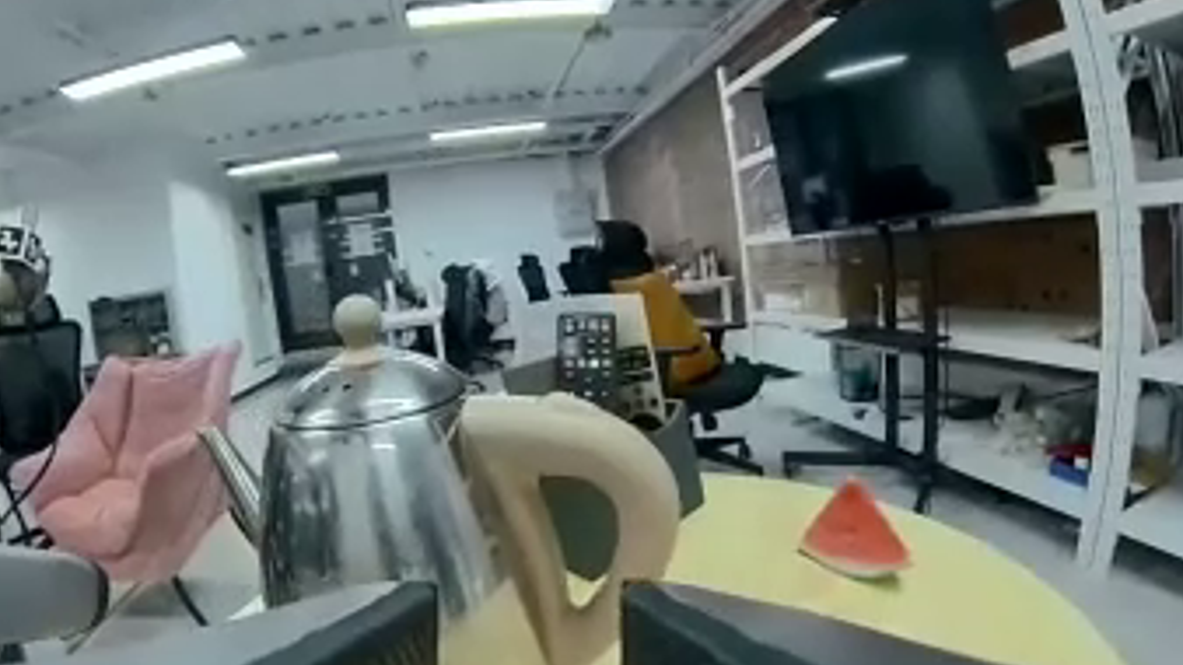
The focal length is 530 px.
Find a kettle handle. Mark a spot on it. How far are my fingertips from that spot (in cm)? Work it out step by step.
Where the fingertips would meet: at (495, 571), depth ~ 10.7 cm
Kettle handle: at (519, 442), depth ~ 23.1 cm
Ahead = object depth - fingertip depth = 23.1 - 10.7 = 12.4 cm
Right of the fingertips ~ 0.3 cm
Down from the fingertips ~ 0.0 cm
Distance = sqrt(ahead**2 + right**2 + down**2) = sqrt(12.4**2 + 0.3**2 + 0.0**2) = 12.4 cm
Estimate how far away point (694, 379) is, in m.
2.083
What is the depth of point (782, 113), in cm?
201.6
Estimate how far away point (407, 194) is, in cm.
554.6
